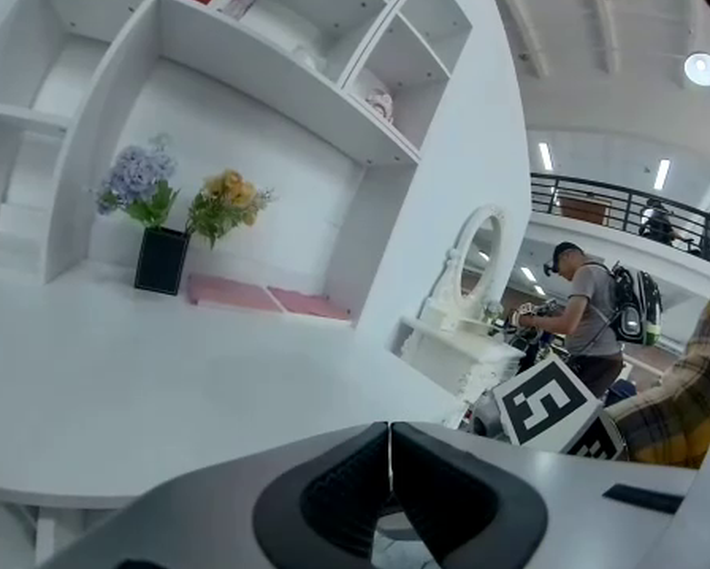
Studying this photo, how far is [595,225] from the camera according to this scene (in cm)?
244.1

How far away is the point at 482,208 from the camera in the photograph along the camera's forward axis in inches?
50.26

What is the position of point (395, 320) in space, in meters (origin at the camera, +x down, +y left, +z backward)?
(0.179, -0.197, -1.150)

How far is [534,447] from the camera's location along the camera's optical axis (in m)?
0.098

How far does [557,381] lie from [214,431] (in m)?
0.281

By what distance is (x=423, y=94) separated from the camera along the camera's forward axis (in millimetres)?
628

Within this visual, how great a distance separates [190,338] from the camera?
316 millimetres

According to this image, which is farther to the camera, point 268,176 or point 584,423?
point 268,176

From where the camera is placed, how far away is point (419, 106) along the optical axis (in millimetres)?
632

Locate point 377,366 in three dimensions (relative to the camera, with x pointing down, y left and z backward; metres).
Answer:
(0.168, -0.045, -0.468)

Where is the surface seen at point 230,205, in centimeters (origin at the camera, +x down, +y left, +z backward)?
(-15.5, 24.2, -43.8)

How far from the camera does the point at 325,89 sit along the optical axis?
432 mm

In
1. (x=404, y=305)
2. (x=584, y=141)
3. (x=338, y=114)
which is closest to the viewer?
(x=338, y=114)

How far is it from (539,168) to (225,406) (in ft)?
18.759

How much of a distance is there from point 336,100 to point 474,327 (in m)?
1.402

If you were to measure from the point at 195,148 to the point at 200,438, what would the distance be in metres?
0.630

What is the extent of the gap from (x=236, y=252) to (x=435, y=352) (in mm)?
895

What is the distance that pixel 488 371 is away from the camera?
3.299 feet

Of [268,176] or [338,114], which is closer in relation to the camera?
[338,114]

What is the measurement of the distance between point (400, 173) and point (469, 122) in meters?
0.771

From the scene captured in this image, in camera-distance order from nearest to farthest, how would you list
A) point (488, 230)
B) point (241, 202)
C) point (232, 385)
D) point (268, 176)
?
point (232, 385), point (241, 202), point (268, 176), point (488, 230)

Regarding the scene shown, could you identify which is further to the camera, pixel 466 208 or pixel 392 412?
pixel 466 208

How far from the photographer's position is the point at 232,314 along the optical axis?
1.491 ft
